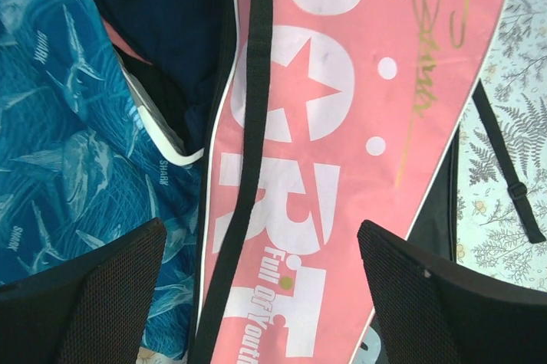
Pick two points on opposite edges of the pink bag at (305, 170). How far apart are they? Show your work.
True size ≈ 18.9 cm
Opposite edges: (210, 154), (426, 191)
Apparent size = sqrt((426 - 210)^2 + (191 - 154)^2) = 219 px
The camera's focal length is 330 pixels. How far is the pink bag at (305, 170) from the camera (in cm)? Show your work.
Depth = focal length * true size / apparent size = 330 * 18.9 / 219 = 28.5 cm
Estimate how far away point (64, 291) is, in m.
0.074
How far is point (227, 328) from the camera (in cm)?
29.0
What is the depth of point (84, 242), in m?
0.300
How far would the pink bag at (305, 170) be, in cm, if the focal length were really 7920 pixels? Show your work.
Depth = focal length * true size / apparent size = 7920 * 18.9 / 219 = 683.5 cm
